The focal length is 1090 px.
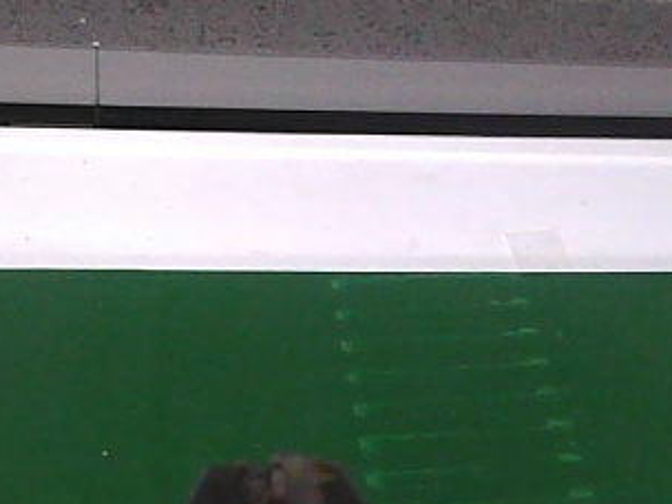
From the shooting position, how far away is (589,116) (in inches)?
24.94

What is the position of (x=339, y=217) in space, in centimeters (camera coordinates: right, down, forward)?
(0.2, -1.8, 56.2)

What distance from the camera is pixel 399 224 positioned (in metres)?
0.565

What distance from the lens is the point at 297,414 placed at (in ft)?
1.281

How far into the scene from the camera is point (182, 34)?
21.46 inches

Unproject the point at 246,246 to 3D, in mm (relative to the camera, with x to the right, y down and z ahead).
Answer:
(-44, -3, 539)

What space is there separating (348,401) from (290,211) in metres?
0.181

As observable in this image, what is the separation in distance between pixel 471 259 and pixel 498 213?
0.040m

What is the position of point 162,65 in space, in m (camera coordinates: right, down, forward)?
(-0.090, -0.097, 0.563)

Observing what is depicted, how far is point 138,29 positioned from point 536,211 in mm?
228

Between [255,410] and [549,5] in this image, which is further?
[549,5]

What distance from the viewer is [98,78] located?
565 mm

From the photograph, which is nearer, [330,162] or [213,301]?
[213,301]

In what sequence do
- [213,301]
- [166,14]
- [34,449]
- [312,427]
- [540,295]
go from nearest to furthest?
[34,449] → [312,427] → [213,301] → [540,295] → [166,14]

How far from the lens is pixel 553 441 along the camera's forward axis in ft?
1.313

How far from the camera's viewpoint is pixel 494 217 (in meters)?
0.580

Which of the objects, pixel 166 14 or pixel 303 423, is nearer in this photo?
pixel 303 423

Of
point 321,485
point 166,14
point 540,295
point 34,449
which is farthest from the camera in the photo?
point 166,14

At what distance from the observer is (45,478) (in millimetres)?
356

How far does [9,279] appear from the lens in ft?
1.352

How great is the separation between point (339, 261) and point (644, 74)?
206 millimetres

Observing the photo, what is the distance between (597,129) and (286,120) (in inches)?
7.11

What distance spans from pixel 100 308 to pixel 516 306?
6.52 inches
